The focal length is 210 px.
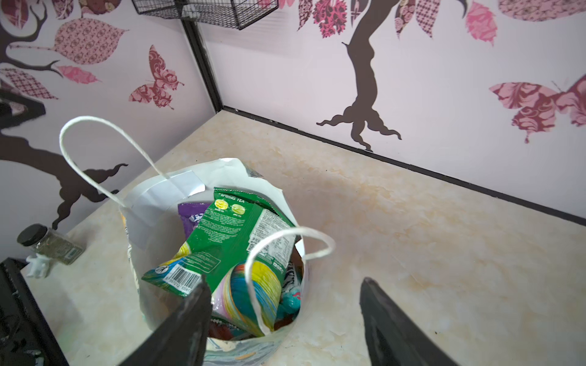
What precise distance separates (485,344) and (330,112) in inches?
22.04

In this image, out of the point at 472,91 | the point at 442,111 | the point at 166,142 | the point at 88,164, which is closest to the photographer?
the point at 472,91

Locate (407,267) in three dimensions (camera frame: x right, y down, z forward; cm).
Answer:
(24.3, 17.3, 40.2)

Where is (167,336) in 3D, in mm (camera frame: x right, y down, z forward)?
(-37, 48, 65)

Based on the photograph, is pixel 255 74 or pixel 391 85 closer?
pixel 391 85

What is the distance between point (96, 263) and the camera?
0.481 metres

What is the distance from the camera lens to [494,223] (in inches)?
17.22

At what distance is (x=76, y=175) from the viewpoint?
58.0cm

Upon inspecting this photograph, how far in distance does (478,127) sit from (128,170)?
3.258 ft

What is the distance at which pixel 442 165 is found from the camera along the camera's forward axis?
0.548 metres

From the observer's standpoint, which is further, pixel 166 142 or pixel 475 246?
pixel 166 142

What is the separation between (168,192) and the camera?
31.5cm

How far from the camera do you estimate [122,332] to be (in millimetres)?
385

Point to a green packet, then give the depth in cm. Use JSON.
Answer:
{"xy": [231, 234], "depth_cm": 23.7}

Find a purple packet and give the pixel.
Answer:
(190, 215)

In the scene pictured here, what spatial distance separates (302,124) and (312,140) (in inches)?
3.42

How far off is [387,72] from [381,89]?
0.039 meters

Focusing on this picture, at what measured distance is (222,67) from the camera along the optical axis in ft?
2.508

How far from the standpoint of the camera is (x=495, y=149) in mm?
467
